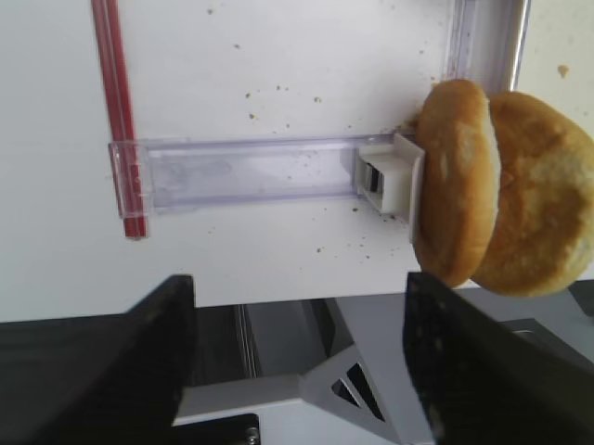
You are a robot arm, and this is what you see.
1. For this image, determine the depth of point (33, 47). In metres, please. Use a full sentence.
Point (33, 47) is at a depth of 0.203m.
2. For this image, determine the depth of point (533, 400). In metres, please. Use a full sentence.
Point (533, 400) is at a depth of 0.062m.
3. For this image, determine the depth of point (50, 123). In metres, please. Use a full sentence.
Point (50, 123) is at a depth of 0.216m.
4. For this image, determine the depth of point (306, 105). In metres, please. Use a full sentence.
Point (306, 105) is at a depth of 0.230m.
